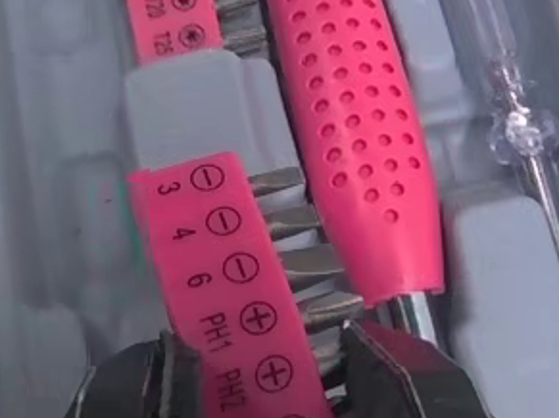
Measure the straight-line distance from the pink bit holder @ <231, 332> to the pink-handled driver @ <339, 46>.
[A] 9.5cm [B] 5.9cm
[B] 5.9cm
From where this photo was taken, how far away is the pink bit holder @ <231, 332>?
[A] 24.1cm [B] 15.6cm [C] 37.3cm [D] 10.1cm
[D] 10.1cm
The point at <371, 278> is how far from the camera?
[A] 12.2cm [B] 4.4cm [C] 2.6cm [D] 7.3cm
[A] 12.2cm
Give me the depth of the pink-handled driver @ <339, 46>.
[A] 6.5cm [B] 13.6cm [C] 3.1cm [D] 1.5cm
[B] 13.6cm
